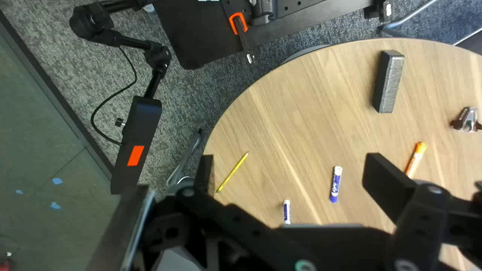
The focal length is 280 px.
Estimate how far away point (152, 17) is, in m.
1.349
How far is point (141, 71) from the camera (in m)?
1.509
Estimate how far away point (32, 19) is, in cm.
142.6
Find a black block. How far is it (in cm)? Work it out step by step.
Position in the image: (389, 83)
Endpoints: (380, 112), (393, 50)
Size in pixels = √((393 − 380)² + (112 − 50)²) = 63 px
Real size ≈ 13.7 cm
Distance = focal length × real size ÷ size in pixels = 280 × 13.7 ÷ 63 = 60.9 cm
